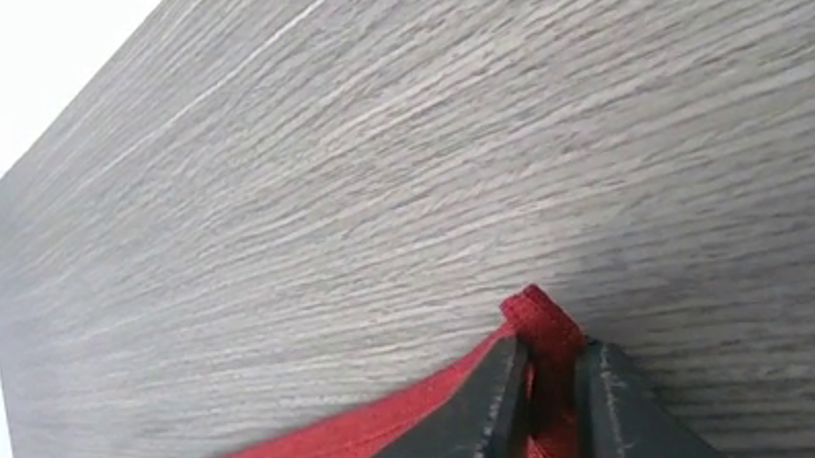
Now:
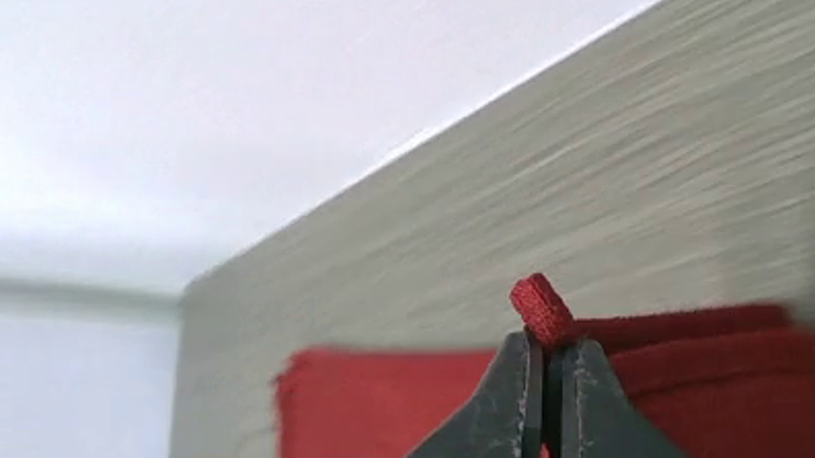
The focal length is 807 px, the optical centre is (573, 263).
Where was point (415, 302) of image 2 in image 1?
[229, 203]
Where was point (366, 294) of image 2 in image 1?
[167, 197]
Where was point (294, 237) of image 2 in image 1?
[70, 128]
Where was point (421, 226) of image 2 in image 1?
[215, 90]
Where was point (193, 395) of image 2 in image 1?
[12, 341]
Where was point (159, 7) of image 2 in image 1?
out of view
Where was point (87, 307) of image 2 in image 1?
out of view
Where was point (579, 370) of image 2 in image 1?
on the gripper
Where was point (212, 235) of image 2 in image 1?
out of view
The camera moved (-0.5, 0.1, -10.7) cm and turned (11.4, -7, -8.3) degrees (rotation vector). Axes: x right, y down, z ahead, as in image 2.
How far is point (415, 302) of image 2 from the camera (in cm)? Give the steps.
Same point in image 1: (229, 203)
Lens distortion: small
With the camera's turn undone = (229, 203) rotated by (-11.4, 7, 8.3) degrees = (341, 323)
Parallax in x = 341 - 415 = -74 px
Pixels from centre = 341 - 573 = -232 px
Depth = (focal length × move right - pixels from centre × move ahead) / parallax = (807 × (-0.5) - (-232) × (-10.7)) / (-74) = (-403.5 - 2482.4) / (-74) = -2885.9 / (-74) = 39.0 cm
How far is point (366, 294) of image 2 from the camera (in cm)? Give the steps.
Same point in image 1: (167, 197)
Lens distortion: small
With the camera's turn undone = (167, 197) rotated by (-11.4, 7, 8.3) degrees = (286, 309)
Parallax in x = 286 - 366 = -80 px
Pixels from centre = 286 - 573 = -287 px
Depth = (focal length × move right - pixels from centre × move ahead) / parallax = (807 × (-0.5) - (-287) × (-10.7)) / (-80) = (-403.5 - 3070.9) / (-80) = -3474.4 / (-80) = 43.4 cm
